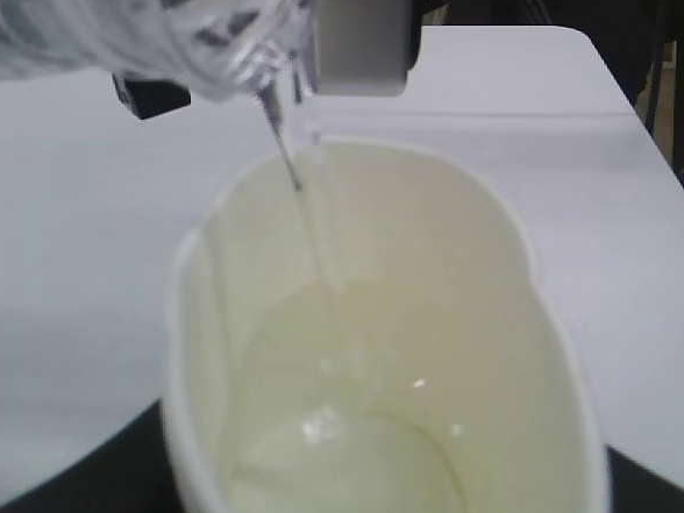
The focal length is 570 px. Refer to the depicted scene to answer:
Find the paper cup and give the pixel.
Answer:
[491, 326]

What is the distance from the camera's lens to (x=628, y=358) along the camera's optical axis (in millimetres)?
253

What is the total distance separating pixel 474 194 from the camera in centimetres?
32.8

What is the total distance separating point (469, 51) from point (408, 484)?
1.357 ft

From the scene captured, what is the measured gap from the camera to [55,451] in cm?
22.7

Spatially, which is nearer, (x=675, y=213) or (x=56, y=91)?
(x=675, y=213)

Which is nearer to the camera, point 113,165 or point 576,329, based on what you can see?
point 576,329

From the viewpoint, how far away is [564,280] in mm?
289

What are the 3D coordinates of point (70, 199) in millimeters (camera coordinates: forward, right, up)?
(356, -168, 35)

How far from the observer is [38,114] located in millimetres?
442

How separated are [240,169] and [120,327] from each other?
0.461 ft

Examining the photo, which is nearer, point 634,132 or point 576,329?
point 576,329

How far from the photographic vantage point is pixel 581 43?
0.509 meters

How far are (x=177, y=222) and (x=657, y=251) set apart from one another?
0.264 meters

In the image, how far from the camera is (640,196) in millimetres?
340

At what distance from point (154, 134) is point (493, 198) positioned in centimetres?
24.6

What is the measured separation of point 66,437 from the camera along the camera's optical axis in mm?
231

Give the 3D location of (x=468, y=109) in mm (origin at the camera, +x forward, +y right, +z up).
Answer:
(427, 95, 110)
